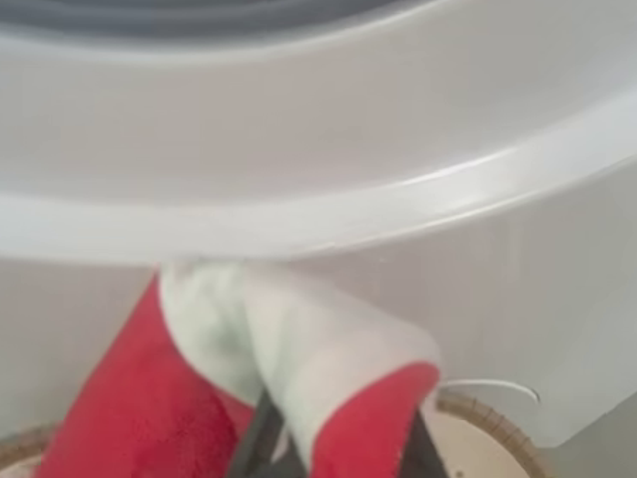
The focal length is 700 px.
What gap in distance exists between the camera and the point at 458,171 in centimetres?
23.2

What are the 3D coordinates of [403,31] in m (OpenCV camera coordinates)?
(0.024, -0.057, 0.191)

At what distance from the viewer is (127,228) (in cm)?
23.9

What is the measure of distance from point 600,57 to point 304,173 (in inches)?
3.88

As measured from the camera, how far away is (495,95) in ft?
0.692

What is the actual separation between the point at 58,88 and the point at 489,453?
0.237 m

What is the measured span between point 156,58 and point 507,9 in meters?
0.098

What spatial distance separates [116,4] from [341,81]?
2.57 inches

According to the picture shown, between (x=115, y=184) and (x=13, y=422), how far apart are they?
177 mm

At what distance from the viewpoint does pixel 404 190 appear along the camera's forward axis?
237 mm

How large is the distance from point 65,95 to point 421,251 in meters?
0.128

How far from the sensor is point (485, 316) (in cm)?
29.2

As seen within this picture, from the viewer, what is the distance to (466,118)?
8.56 inches

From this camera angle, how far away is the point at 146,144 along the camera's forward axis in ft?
0.711

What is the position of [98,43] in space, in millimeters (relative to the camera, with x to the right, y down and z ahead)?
(-59, -53, 187)

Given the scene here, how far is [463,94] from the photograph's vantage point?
211 mm

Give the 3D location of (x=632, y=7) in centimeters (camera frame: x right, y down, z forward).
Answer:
(8.7, -6.4, 18.8)

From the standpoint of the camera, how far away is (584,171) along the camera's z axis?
0.718 feet
